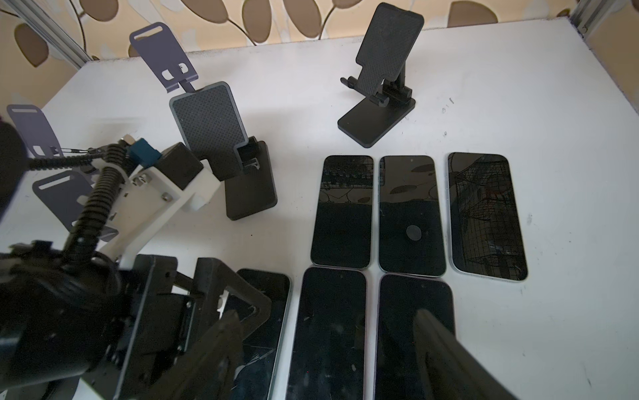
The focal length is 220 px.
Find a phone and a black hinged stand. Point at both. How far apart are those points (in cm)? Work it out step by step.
Phone: at (340, 247), depth ~ 26.3 cm
Black hinged stand: at (205, 111), depth ~ 25.1 cm
Gap in the image plane ~ 21.1 cm
Depth gap = 26.3 - 25.1 = 1.2 cm
Distance = sqrt(gap in the image plane**2 + depth gap**2) = sqrt(21.1**2 + 1.2**2) = 21.1 cm
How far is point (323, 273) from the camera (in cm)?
25.2
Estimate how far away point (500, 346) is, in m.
0.206
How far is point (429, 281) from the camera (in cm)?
23.1
